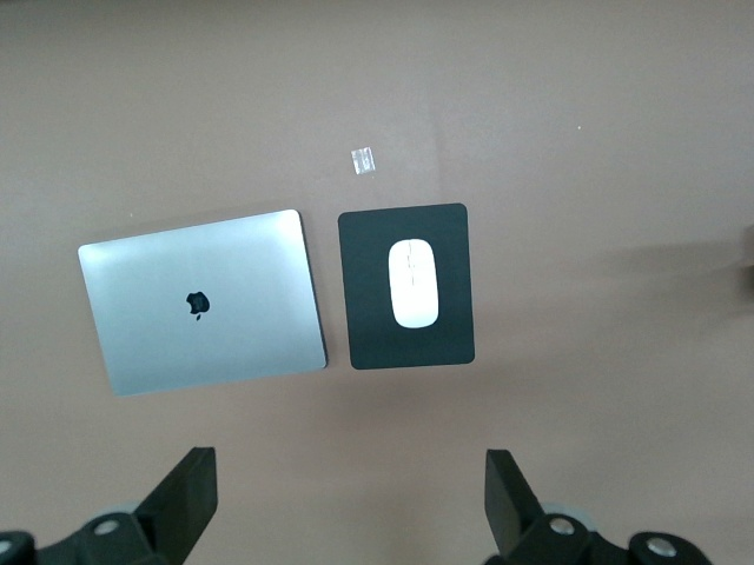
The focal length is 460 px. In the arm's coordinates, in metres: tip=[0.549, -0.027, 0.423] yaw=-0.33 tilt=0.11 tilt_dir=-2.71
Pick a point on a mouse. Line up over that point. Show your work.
Mouse: at (412, 258)
Where the gripper would land: (399, 282)
Gap right in the image: about 0.018 m
Gap up in the image: about 0.031 m
Image right, in the arm's axes = (cos(yaw), sin(yaw)) = (cos(-0.33), sin(-0.33)) = (0.946, -0.324)
Image up, in the arm's axes = (-sin(yaw), cos(yaw)) = (0.324, 0.946)
Move = gap right * image right + gap up * image up = 0.018 * (0.946, -0.324) + 0.031 * (0.324, 0.946) = (0.027, 0.023) m
Target = tip + move = (0.549, -0.027) + (0.027, 0.023) = (0.576, -0.004) m
Length of the move = sqrt(0.027^2 + 0.023^2) = 0.035 m
Lined up before moving (within 0.02 m)? 0.035 >= 0.02, so no
